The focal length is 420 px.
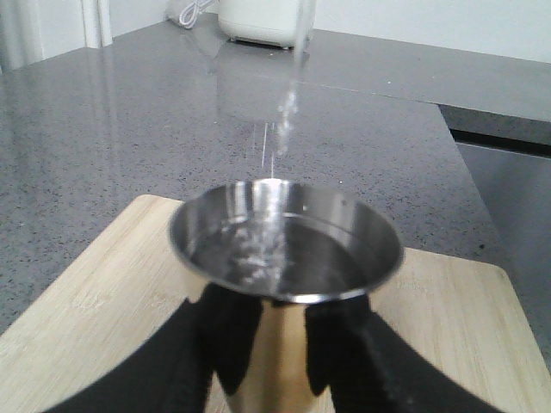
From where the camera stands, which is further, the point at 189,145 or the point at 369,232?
the point at 189,145

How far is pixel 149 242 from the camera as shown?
0.935 ft

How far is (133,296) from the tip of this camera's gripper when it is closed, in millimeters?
153

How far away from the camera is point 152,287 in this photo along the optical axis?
0.822ft

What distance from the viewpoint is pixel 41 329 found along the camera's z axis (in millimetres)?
217

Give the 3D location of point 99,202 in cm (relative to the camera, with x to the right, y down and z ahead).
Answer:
(-14.4, 1.1, 34.8)

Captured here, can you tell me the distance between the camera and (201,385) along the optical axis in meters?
0.088

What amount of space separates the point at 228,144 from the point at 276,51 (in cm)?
51.4

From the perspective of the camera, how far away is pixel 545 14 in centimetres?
112.8

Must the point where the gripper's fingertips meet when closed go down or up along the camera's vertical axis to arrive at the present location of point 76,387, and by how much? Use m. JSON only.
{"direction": "down", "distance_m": 0.056}

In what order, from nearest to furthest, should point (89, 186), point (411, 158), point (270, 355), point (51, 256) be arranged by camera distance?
point (270, 355), point (51, 256), point (89, 186), point (411, 158)

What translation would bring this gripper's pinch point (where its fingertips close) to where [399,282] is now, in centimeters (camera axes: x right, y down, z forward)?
(8.1, 2.8, 16.3)

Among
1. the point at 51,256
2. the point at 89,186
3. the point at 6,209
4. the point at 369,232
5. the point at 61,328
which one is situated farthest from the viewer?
the point at 89,186

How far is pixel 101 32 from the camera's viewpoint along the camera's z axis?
775mm

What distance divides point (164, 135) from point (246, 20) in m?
0.513

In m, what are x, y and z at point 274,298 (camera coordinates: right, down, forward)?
(0.000, 0.017, 0.066)

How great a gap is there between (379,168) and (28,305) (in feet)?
1.156

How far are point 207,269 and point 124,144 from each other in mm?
381

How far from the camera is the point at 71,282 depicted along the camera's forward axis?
0.807 ft

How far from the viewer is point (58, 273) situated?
0.896ft

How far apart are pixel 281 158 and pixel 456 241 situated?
19.4cm

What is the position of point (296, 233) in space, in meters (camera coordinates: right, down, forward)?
(0.005, 0.011, 0.109)

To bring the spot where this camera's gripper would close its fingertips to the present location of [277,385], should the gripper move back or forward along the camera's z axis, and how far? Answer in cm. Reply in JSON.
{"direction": "back", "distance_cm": 3.3}

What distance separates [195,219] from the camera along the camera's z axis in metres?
0.098

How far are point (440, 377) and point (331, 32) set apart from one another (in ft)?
4.121

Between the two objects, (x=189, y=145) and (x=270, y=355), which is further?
(x=189, y=145)
